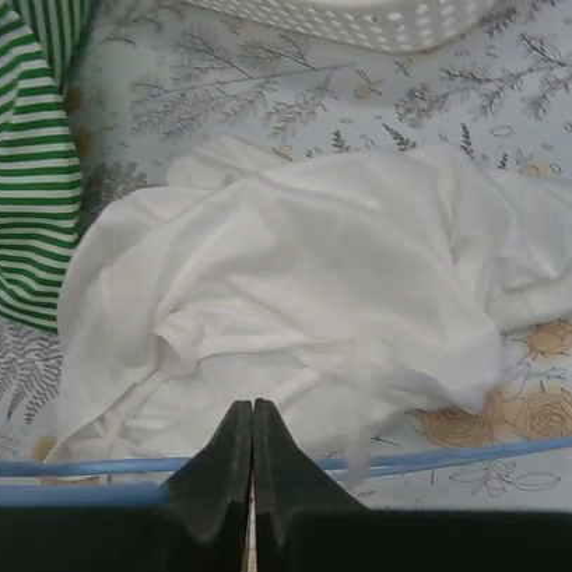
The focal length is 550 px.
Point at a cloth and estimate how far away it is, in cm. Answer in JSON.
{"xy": [347, 287], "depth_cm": 28.7}
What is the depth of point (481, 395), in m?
0.259
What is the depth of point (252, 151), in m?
0.343
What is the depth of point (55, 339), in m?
0.412
